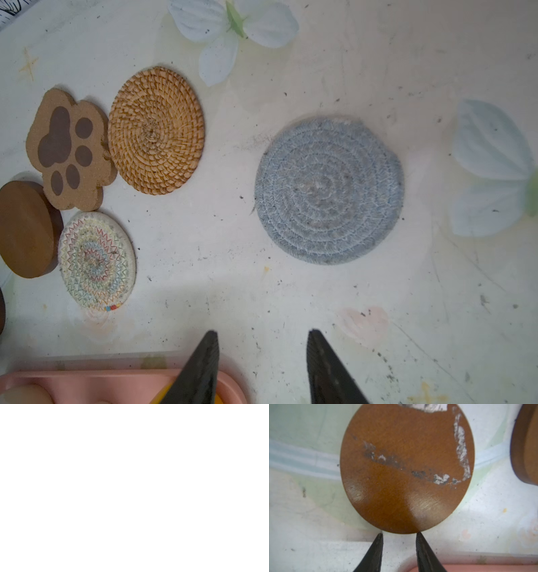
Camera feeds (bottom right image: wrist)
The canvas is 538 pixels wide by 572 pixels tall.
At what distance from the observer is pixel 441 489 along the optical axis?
0.08 meters

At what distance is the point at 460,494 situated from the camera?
0.09m

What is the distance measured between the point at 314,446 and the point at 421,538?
0.355ft

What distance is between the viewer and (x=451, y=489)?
85 millimetres

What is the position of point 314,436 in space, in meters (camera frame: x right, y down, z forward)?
(-0.061, -0.032, 0.067)

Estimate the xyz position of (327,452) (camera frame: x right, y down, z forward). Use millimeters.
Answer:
(-55, -23, 71)

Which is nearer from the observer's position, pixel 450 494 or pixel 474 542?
pixel 450 494

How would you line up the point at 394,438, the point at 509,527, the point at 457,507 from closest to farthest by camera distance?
the point at 394,438
the point at 457,507
the point at 509,527

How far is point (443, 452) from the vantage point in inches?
3.01

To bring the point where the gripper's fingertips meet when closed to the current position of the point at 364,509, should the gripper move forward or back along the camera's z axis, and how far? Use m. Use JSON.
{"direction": "back", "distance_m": 0.019}

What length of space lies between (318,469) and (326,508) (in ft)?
0.10

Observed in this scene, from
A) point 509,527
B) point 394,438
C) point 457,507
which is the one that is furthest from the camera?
point 509,527

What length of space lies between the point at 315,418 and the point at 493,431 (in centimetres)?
15.0

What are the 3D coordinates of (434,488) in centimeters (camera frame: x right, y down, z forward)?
(2.9, 0.3, 8.2)

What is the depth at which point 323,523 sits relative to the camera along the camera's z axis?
0.273 feet

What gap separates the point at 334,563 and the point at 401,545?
68 millimetres

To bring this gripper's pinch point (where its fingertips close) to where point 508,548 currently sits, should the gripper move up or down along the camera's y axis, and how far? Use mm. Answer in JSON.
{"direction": "down", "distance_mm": 38}

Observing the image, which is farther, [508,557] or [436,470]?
[508,557]

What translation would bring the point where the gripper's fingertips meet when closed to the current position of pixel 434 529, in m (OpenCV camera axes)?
(0.040, -0.004, 0.013)

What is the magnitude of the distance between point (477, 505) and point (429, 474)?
80 millimetres

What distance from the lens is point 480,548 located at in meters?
0.13

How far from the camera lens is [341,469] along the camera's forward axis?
2.59 inches

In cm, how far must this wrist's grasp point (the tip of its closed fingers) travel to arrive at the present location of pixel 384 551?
2.4

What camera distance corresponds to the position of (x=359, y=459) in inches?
2.60

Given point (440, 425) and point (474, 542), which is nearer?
point (440, 425)

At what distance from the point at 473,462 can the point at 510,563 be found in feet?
0.61

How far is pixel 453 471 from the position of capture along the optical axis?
0.08m
